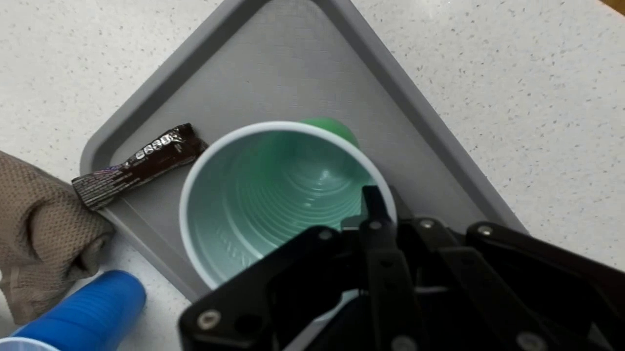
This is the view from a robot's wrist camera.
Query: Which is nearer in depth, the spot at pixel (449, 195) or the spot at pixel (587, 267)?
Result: Of the spot at pixel (449, 195) and the spot at pixel (587, 267), nearest the camera position is the spot at pixel (587, 267).
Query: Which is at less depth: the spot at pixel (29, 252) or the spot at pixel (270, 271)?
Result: Looking at the spot at pixel (29, 252) and the spot at pixel (270, 271), what sits nearer the lens is the spot at pixel (270, 271).
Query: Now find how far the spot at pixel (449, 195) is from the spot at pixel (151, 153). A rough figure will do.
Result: A string stretched from the spot at pixel (151, 153) to the spot at pixel (449, 195) would measure 0.27m.
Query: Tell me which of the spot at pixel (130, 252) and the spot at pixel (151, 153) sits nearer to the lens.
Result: For the spot at pixel (130, 252) versus the spot at pixel (151, 153), closer to the camera is the spot at pixel (151, 153).
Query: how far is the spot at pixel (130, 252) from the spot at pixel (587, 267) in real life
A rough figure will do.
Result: The straight-line distance between the spot at pixel (587, 267) and the spot at pixel (130, 252) is 0.40m.
